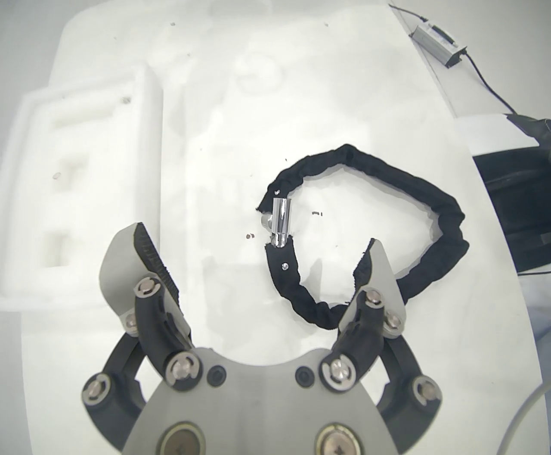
Estimate the distance between the camera and the short polished chrome cylinder at x=281, y=219. Around 7.9 inches.
Estimate the camera's range to the spot at x=434, y=353. Around 7.8 inches.
Farther one, the spot at x=478, y=108 or the spot at x=53, y=97? The spot at x=478, y=108.
